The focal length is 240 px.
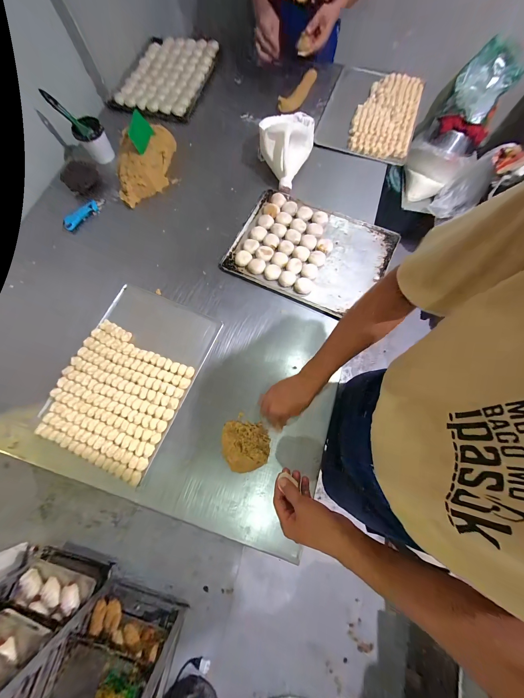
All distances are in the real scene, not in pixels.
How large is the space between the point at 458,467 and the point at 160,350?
92.7 centimetres

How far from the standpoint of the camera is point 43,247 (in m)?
0.783

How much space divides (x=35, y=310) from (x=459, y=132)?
2.069 metres

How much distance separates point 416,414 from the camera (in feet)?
1.093

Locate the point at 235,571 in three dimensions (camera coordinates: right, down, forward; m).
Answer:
(-0.144, 1.223, 1.308)

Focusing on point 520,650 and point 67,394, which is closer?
point 520,650

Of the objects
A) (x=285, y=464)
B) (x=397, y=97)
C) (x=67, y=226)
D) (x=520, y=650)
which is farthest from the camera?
(x=397, y=97)

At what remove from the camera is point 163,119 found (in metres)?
0.990

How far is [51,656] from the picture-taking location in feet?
2.880

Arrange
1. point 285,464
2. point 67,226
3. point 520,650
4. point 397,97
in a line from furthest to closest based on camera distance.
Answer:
point 397,97 > point 67,226 > point 285,464 > point 520,650

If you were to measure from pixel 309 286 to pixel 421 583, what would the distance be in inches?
24.98

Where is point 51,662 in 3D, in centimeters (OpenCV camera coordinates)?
(-77.3, 115.4, 87.7)

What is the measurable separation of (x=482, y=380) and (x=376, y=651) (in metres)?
1.704

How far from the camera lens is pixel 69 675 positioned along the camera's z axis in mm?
904

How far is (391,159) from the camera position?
34.51 inches

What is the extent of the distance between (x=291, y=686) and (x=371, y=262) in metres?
1.938

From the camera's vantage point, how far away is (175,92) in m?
1.012

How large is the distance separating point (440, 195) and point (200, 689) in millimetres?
2759

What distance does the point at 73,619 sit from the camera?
102.2 centimetres

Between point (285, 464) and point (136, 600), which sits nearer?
point (285, 464)

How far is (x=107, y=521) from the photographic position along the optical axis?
139.0cm

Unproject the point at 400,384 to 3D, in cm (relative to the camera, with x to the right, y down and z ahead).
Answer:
(22.3, 5.8, 38.3)
